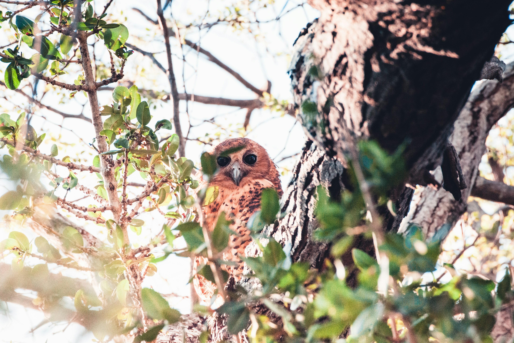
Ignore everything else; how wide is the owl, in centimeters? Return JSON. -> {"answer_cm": 20.9}
